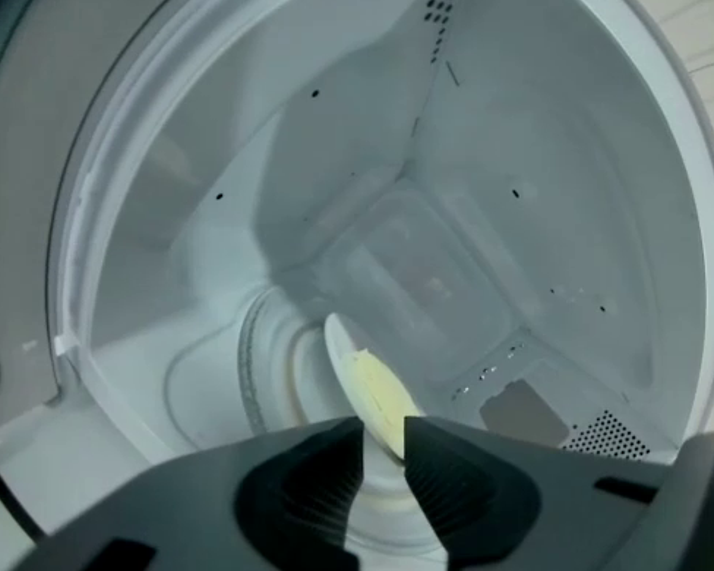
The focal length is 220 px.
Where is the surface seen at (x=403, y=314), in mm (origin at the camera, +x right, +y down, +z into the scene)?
(52, 32, 242)

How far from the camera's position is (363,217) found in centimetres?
22.4

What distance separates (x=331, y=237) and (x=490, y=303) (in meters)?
0.191

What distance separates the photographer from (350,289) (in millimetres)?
241

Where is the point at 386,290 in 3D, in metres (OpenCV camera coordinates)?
(0.033, 0.005, 0.239)

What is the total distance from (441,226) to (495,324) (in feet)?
0.434

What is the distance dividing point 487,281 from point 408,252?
9.5 centimetres

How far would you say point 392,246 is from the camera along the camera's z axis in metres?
0.228

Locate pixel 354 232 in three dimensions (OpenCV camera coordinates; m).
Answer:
(-0.003, -0.056, 0.229)

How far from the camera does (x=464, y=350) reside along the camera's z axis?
0.783 feet

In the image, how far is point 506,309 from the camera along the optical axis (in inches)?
8.73

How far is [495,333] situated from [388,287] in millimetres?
142

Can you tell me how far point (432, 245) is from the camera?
222mm

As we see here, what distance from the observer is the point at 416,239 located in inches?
8.77

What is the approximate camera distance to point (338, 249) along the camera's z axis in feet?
0.770

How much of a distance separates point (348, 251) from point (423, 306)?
102mm

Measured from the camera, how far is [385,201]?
0.714ft
